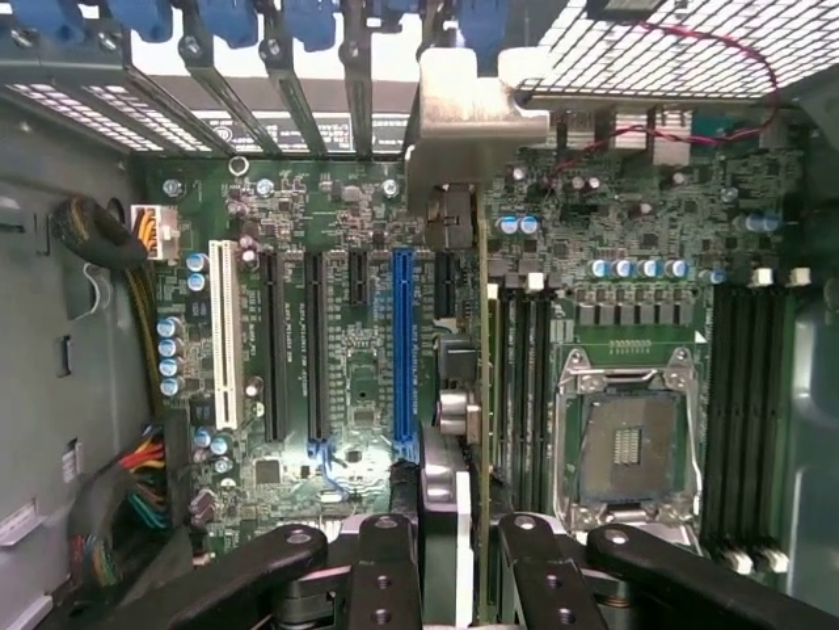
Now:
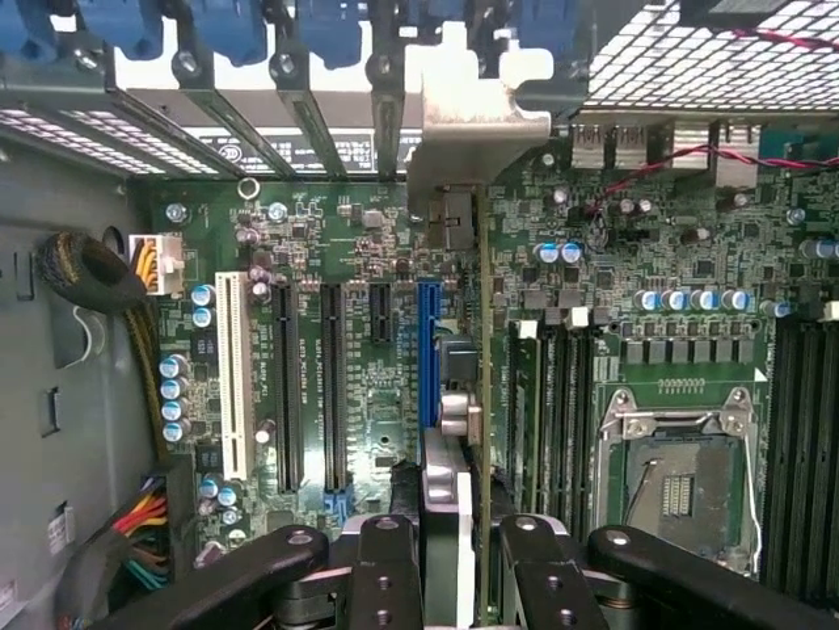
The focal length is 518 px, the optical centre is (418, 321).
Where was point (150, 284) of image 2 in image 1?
[150, 249]
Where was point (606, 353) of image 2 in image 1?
[562, 316]
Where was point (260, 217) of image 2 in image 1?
[249, 192]
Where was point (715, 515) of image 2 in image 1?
[660, 463]
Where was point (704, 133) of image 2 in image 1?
[643, 117]
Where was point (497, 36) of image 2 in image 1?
[446, 26]
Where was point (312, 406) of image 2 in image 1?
[297, 364]
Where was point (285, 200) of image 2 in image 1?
[272, 176]
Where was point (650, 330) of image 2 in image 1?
[602, 295]
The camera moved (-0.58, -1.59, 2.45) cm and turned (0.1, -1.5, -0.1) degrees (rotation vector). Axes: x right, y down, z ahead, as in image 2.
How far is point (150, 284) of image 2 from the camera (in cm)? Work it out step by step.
Same point in image 1: (150, 249)
Lens distortion: small
Without the rotation = (150, 249) rotated by (-0.1, 1.5, 0.1) degrees = (167, 250)
Shift in y = 250 - 284 = -34 px
Pixels from centre = 250 - 321 = -71 px
Depth = (focal length · move down - pixels from centre · move ahead) / shift = (518 · (-1.59) - (-71) · 2.45) / (-34) = (-823.62 - (-173.95)) / (-34) = -649.67 / (-34) = 19.1 cm
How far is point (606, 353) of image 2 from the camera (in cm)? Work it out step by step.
Same point in image 1: (562, 316)
Lens distortion: small
Without the rotation = (562, 316) rotated by (-0.1, 1.5, 0.1) degrees = (577, 317)
Shift in y = 317 - 353 = -36 px
Pixels from centre = 317 - 321 = -4 px
Depth = (focal length · move down - pixels from centre · move ahead) / shift = (518 · (-1.59) - (-4) · 2.45) / (-36) = (-823.62 - (-9.8)) / (-36) = -813.82 / (-36) = 22.6 cm
